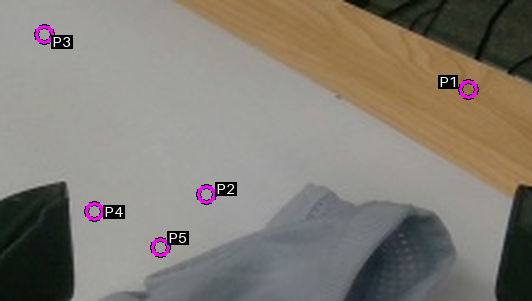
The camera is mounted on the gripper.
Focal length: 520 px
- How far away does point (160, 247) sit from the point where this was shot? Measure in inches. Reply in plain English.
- Measured from the camera, point (160, 247) is 10.1 inches away.
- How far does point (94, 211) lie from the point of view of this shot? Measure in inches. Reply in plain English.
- Point (94, 211) is at a depth of 10.9 inches.
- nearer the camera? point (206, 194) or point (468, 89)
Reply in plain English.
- For point (206, 194) versus point (468, 89), closer to the camera is point (206, 194).
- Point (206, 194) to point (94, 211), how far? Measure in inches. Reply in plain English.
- The actual distance between point (206, 194) and point (94, 211) is close to 2.5 inches.
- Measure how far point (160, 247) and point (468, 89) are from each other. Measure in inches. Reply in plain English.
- Point (468, 89) lies at a distance from point (160, 247) of about 8.5 inches.
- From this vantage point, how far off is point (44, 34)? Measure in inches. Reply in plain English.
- The camera depth at point (44, 34) is 15.8 inches.
